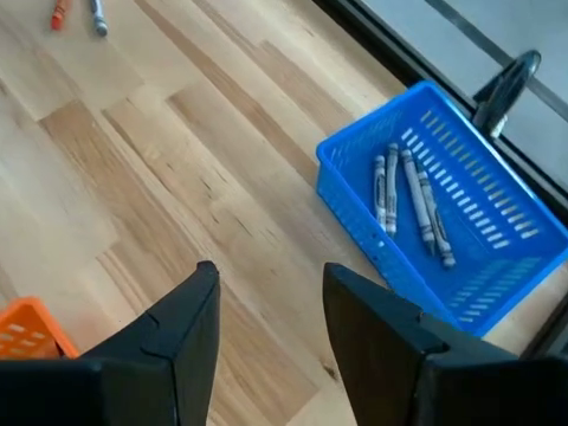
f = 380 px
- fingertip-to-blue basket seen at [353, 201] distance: 6 inches
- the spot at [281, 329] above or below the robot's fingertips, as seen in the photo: below
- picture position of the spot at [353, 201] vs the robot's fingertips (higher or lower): higher
